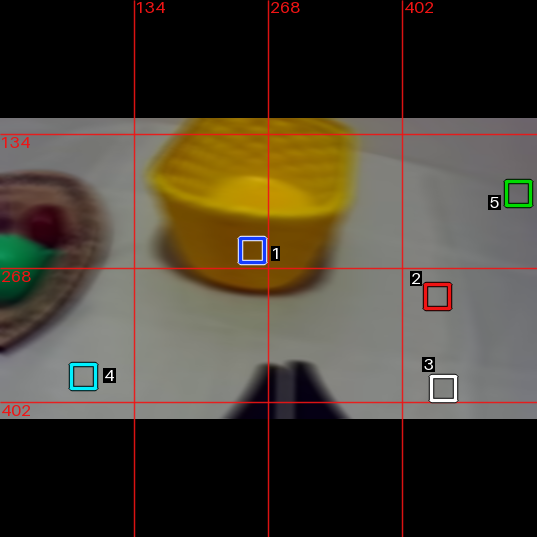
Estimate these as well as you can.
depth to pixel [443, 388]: 34.3 cm.
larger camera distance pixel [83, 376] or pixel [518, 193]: Pixel [518, 193].
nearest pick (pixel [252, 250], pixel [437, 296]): Pixel [252, 250].
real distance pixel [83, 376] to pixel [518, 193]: 71.4 cm.
